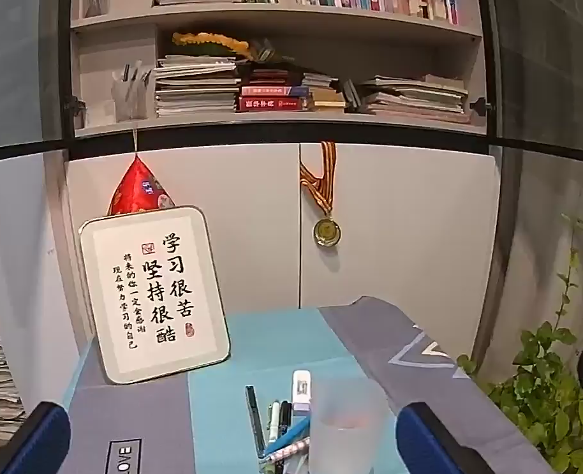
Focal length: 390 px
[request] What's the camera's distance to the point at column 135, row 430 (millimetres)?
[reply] That's 396 mm.
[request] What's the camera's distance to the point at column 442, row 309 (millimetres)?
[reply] That's 993 mm.
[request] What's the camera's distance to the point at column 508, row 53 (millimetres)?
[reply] That's 830 mm.
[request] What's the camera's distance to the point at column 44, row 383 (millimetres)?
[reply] That's 812 mm.
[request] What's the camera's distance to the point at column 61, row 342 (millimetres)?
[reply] That's 790 mm.
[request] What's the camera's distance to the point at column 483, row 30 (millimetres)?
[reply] That's 829 mm.
